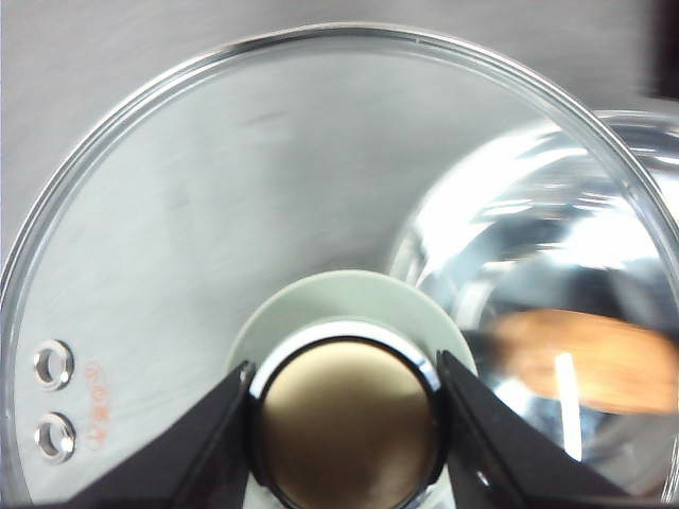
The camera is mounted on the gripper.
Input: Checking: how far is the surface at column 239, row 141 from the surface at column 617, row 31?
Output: ~31.7 cm
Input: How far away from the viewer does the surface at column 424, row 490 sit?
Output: ~10.4 cm
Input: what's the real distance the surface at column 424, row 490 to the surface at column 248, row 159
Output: ~32.9 cm
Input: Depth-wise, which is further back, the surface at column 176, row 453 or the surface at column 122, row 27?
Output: the surface at column 122, row 27
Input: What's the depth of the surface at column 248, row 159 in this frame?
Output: ~39.1 cm
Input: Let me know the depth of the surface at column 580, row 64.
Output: ~38.5 cm
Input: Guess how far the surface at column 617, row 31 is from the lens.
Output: ~38.9 cm
